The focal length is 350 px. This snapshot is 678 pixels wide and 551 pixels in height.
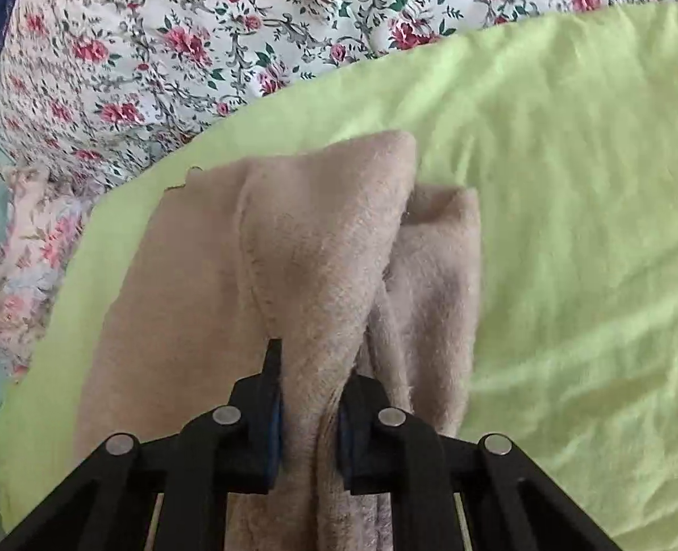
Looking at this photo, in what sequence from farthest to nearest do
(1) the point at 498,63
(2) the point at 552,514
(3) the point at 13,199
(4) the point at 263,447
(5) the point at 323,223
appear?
1. (3) the point at 13,199
2. (1) the point at 498,63
3. (5) the point at 323,223
4. (4) the point at 263,447
5. (2) the point at 552,514

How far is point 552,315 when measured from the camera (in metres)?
0.118

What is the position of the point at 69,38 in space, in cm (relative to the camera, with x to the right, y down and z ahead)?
(-28.2, -25.4, 22.4)

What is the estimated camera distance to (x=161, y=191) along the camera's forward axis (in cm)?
35.1

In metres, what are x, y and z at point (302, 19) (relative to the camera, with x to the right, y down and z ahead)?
(-0.025, -0.203, 0.225)

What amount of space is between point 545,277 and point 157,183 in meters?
0.402

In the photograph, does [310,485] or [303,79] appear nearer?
[310,485]

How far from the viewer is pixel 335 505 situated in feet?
0.270

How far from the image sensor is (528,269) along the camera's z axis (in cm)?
13.1

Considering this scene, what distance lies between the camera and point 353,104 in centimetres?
23.3

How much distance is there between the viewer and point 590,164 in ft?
0.408

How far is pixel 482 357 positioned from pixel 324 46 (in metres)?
0.261

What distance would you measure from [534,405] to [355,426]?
0.076 metres

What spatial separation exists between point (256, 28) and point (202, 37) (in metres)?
0.054

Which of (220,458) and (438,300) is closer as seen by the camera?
(220,458)

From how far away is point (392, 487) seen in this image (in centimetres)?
6.8

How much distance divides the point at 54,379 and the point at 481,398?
53.1cm

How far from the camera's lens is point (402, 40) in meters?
0.228

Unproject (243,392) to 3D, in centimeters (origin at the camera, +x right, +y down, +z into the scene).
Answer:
(-2.5, 3.1, 8.7)

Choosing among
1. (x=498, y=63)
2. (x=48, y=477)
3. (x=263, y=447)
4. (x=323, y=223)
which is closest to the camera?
(x=263, y=447)

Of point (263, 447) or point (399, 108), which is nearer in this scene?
point (263, 447)

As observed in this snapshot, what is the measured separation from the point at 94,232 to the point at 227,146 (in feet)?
1.049

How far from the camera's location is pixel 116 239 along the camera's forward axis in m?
0.385
